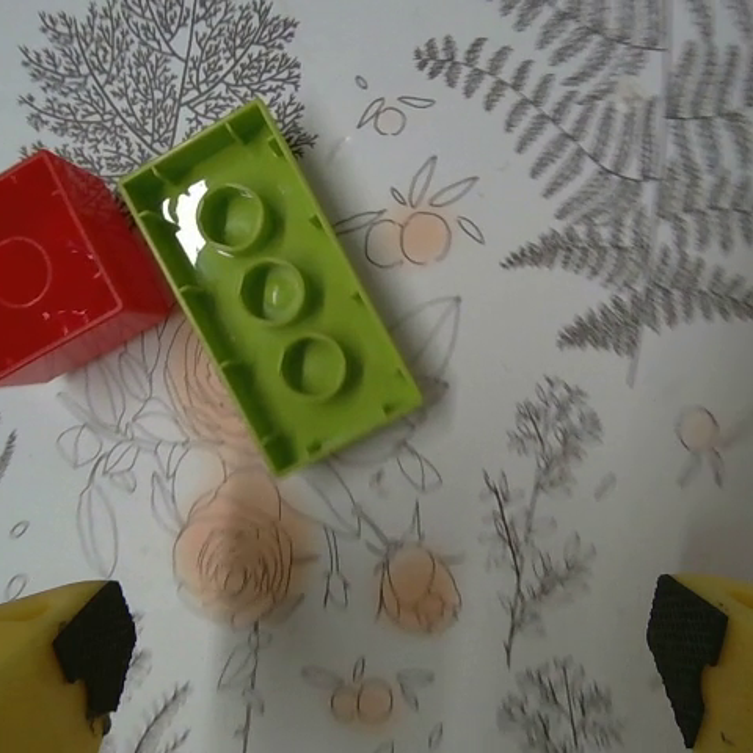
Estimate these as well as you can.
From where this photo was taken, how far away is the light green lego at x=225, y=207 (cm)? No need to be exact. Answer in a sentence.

The distance from the camera to the light green lego at x=225, y=207 is 12 centimetres.

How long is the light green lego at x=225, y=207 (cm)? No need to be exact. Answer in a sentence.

A ruler laid along the light green lego at x=225, y=207 would read about 6 centimetres.

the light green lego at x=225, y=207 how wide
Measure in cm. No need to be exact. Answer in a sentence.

From the image, the width of the light green lego at x=225, y=207 is estimated at 3 centimetres.

